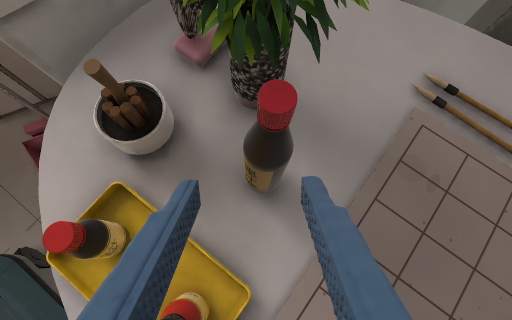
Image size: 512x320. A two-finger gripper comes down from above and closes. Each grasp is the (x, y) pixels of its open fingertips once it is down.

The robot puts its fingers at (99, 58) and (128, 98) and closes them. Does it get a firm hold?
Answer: Yes

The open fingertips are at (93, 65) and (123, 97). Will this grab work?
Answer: Yes

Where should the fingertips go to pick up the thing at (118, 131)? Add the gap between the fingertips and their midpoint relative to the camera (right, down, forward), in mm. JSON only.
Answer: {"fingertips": [[91, 93], [121, 73]], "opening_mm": 40, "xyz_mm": [-167, -86, 319]}

